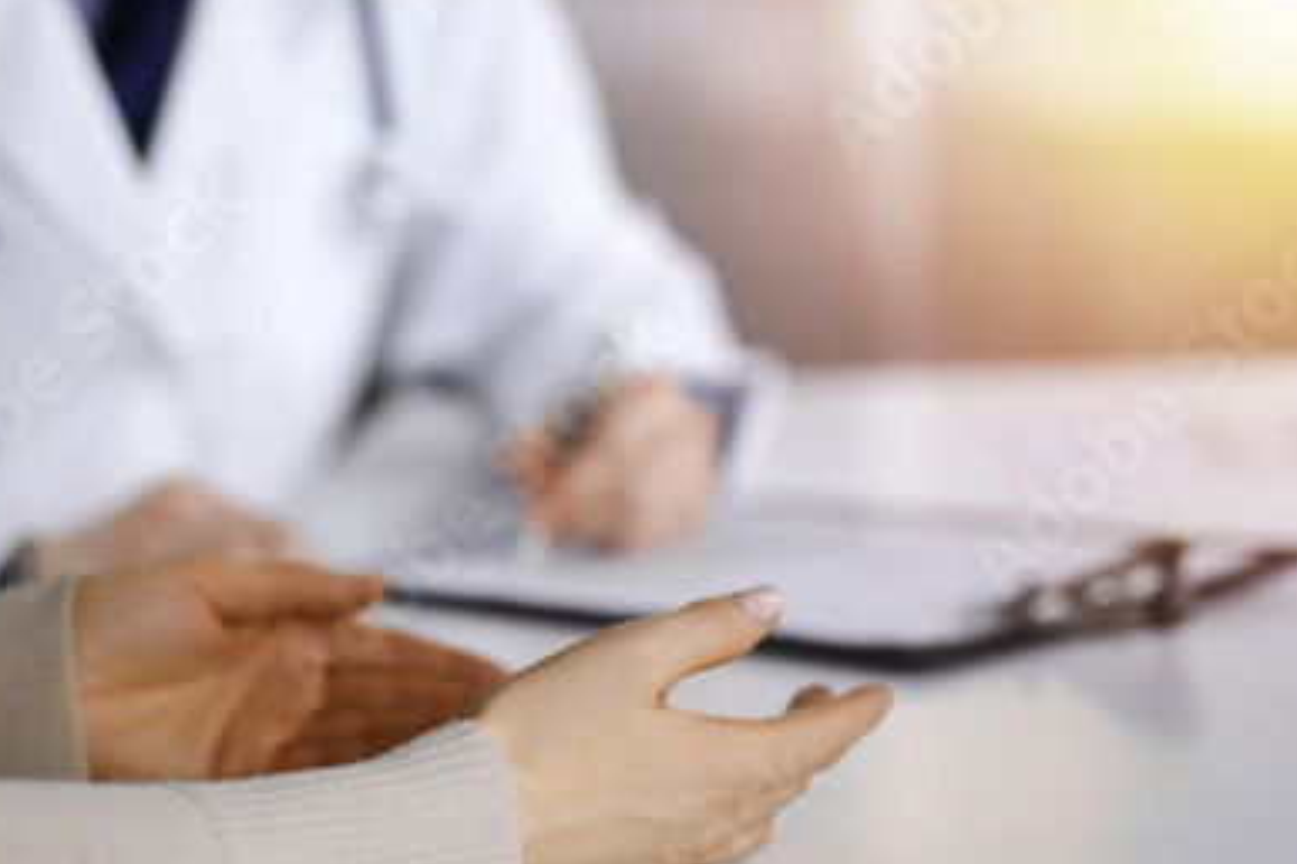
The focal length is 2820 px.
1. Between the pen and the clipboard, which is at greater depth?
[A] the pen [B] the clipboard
[A]
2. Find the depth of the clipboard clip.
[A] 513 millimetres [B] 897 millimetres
[B]
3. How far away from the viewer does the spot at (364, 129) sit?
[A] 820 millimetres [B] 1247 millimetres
[B]
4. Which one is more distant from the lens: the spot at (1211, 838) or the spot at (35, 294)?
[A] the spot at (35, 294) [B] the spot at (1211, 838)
[A]
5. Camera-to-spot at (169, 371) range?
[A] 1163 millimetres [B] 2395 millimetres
[A]
